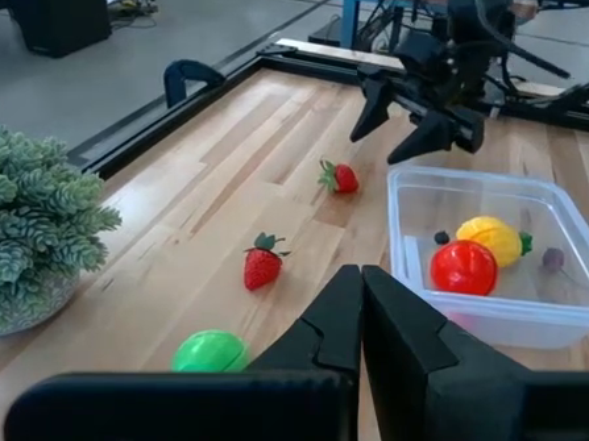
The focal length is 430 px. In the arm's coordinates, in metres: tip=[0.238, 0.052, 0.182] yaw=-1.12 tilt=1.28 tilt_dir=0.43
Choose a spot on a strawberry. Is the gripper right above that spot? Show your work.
Strawberry: at (262, 267)
Where the gripper would land: below the picture
Offset right in the picture ≈ -0.057 m
Offset up in the picture ≈ 0.188 m
Picture right, in the arm's axes = (cos(yaw), sin(yaw)) = (cos(-1.12), sin(-1.12)) = (0.436, -0.900)
Picture up, in the arm's axes = (-sin(yaw), cos(yaw)) = (0.900, 0.436)
Move = offset right × picture right + offset up × picture up = -0.057 × (0.436, -0.900) + 0.188 × (0.900, 0.436) = (0.144, 0.133) m
New position = tip + move = (0.238, 0.052) + (0.144, 0.133) = (0.382, 0.185) m
Distance to move = √(0.144² + 0.133²) = 0.196 m
Lined up (within 0.02 m)? 0.196 ≥ 0.02, so no
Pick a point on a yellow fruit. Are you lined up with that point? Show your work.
Yellow fruit: at (485, 229)
Where the gripper would land: below the picture
Offset right in the picture ≈ 0.141 m
Offset up in the picture ≈ 0.224 m
Picture right, in the arm's axes = (cos(yaw), sin(yaw)) = (cos(-1.12), sin(-1.12)) = (0.436, -0.900)
Picture up, in the arm's axes = (-sin(yaw), cos(yaw)) = (0.900, 0.436)
Move = offset right × picture right + offset up × picture up = 0.141 × (0.436, -0.900) + 0.224 × (0.900, 0.436) = (0.263, -0.029) m
New position = tip + move = (0.238, 0.052) + (0.263, -0.029) = (0.501, 0.023) m
Distance to move = √(0.263² + (-0.029)²) = 0.265 m
Lined up (within 0.02 m)? 0.265 ≥ 0.02, so no
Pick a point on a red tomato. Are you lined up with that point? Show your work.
Red tomato: at (464, 267)
Where the gripper would land: below the picture
Offset right in the picture ≈ 0.109 m
Offset up in the picture ≈ 0.174 m
Picture right, in the arm's axes = (cos(yaw), sin(yaw)) = (cos(-1.12), sin(-1.12)) = (0.436, -0.900)
Picture up, in the arm's axes = (-sin(yaw), cos(yaw)) = (0.900, 0.436)
Move = offset right × picture right + offset up × picture up = 0.109 × (0.436, -0.900) + 0.174 × (0.900, 0.436) = (0.204, -0.022) m
New position = tip + move = (0.238, 0.052) + (0.204, -0.022) = (0.442, 0.030) m
Distance to move = √(0.204² + (-0.022)²) = 0.205 m
Lined up (within 0.02 m)? 0.205 ≥ 0.02, so no
